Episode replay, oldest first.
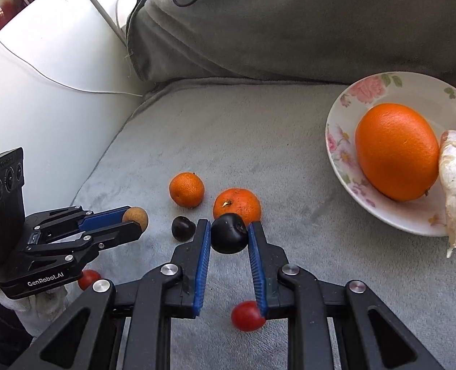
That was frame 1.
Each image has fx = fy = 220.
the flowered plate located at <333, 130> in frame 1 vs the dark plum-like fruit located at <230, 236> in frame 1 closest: the dark plum-like fruit
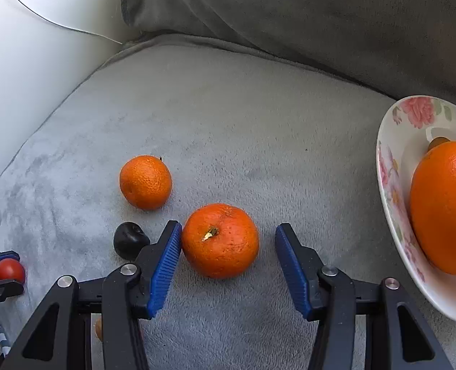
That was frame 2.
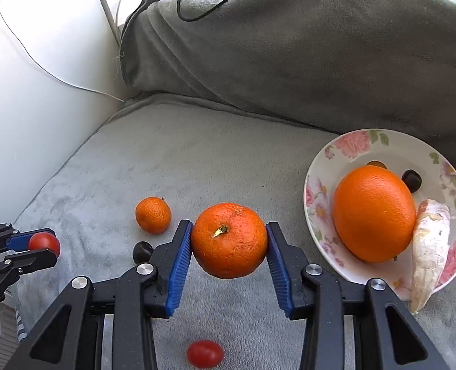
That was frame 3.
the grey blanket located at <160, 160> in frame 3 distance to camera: 0.294 meters
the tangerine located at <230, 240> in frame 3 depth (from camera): 0.101 meters
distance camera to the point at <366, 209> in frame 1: 0.125 meters
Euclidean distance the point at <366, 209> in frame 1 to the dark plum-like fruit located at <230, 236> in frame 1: 0.091 meters
